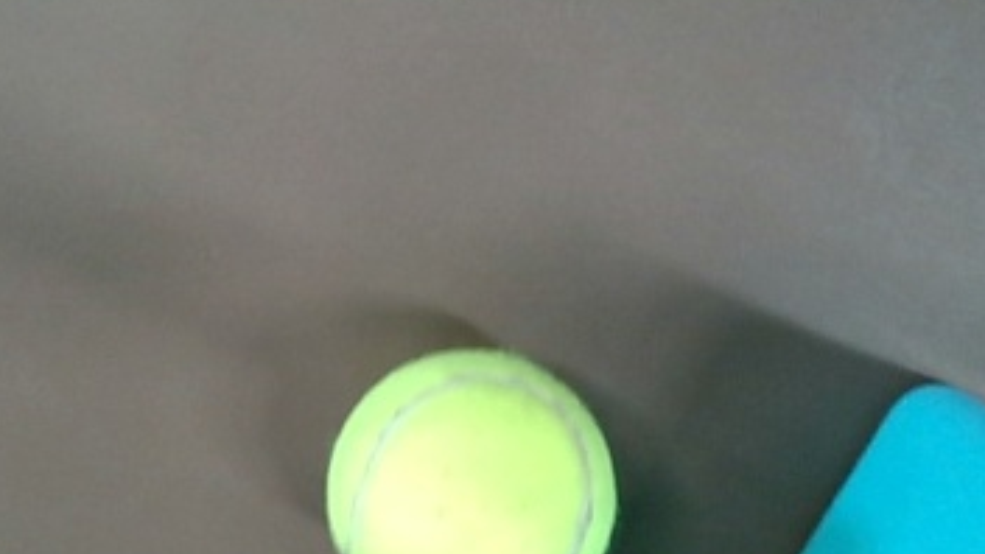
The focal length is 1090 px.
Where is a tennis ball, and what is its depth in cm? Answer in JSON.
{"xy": [471, 488], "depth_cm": 22.8}
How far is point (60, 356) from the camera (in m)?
0.28
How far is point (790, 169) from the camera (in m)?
0.26
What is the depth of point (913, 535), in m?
0.24
